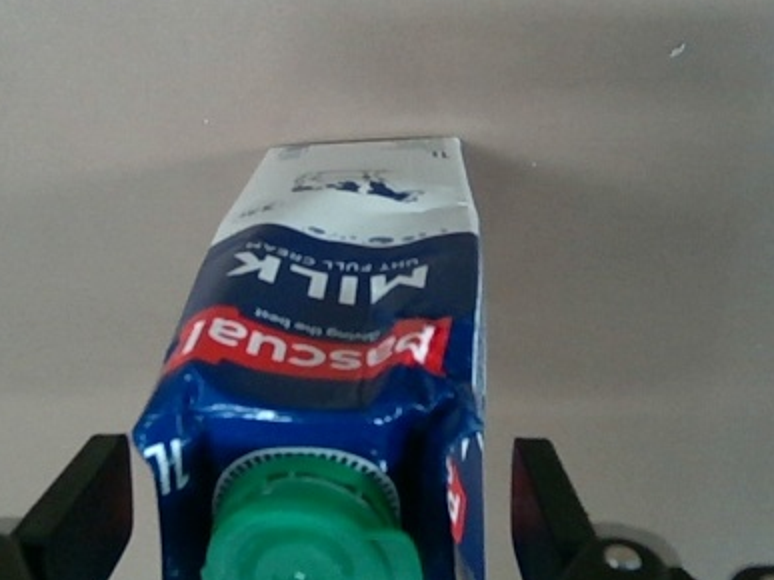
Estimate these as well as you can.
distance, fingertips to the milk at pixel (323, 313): 0.039 m
